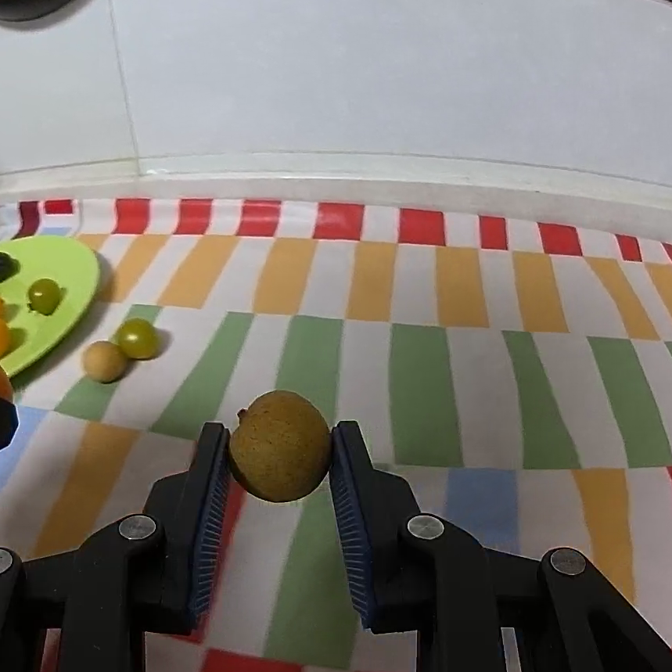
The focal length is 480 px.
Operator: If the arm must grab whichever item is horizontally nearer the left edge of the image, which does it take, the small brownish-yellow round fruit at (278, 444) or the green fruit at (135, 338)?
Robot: The green fruit
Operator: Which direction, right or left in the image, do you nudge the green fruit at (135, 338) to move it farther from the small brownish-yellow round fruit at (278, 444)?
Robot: Left
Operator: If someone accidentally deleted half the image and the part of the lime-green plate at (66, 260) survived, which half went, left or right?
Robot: Right
